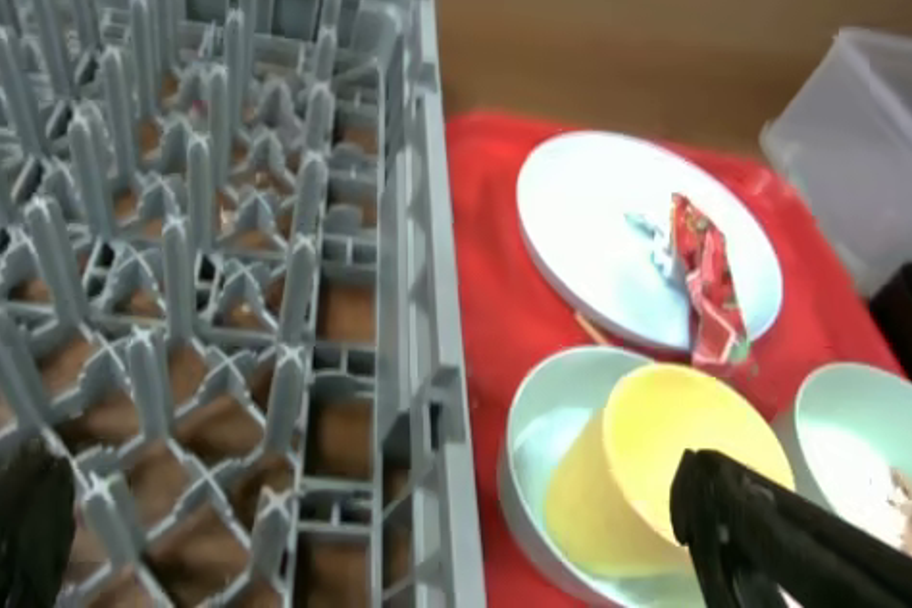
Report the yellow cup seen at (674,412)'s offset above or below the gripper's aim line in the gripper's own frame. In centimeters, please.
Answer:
10.3 down
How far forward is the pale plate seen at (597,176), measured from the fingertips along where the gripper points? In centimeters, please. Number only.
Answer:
36.7
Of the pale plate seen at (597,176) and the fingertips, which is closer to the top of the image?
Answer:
the pale plate seen at (597,176)
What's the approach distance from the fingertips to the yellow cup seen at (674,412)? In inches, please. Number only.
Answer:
5.6
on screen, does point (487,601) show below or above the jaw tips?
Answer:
below
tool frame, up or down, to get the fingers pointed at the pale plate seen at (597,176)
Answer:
down
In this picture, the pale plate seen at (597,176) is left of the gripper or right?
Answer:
right
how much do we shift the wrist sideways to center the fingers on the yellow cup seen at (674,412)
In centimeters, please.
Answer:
12.8 right
